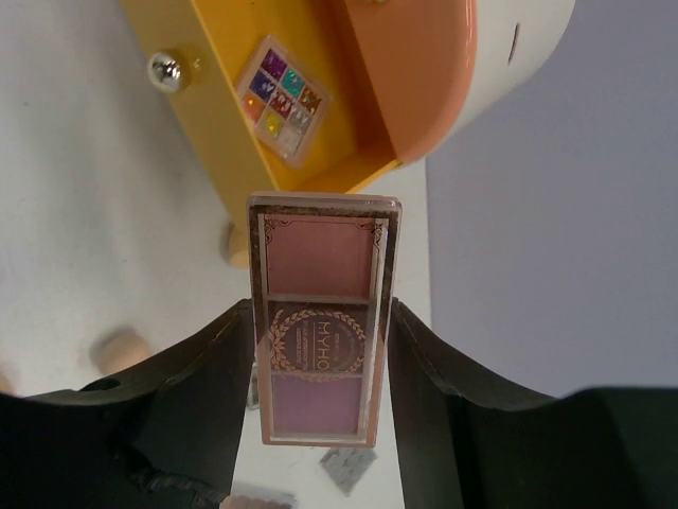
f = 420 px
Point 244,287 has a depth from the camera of 42 cm.
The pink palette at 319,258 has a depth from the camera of 13 cm.
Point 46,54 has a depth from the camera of 30 cm.
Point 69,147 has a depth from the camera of 31 cm.
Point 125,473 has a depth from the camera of 6 cm.
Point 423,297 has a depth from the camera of 61 cm.
